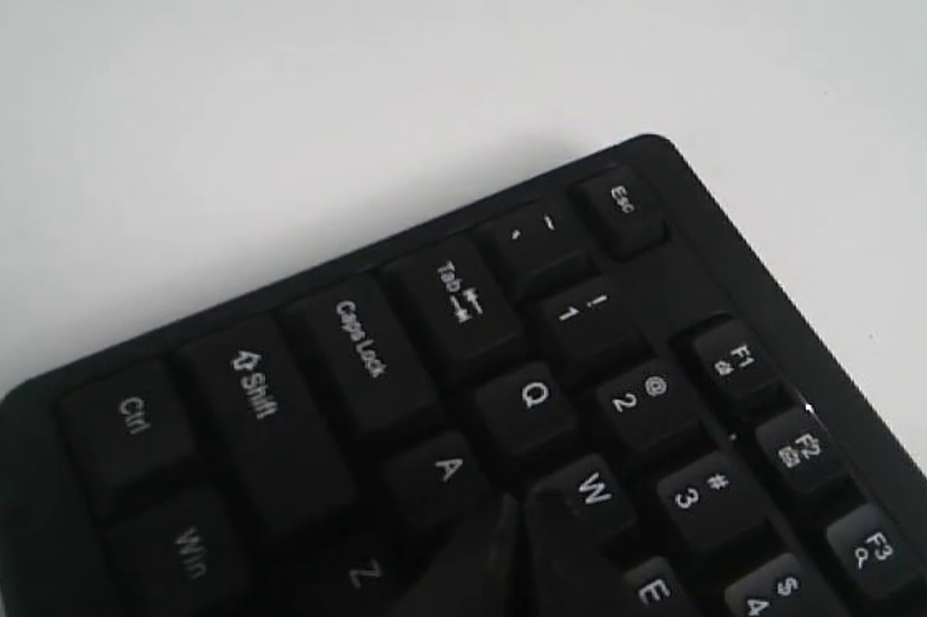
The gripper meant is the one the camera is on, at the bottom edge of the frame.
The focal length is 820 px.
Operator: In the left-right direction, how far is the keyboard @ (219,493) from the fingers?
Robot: Approximately 1.8 inches to the left.
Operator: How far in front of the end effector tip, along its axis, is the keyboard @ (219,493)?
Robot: Roughly 0.5 inches.
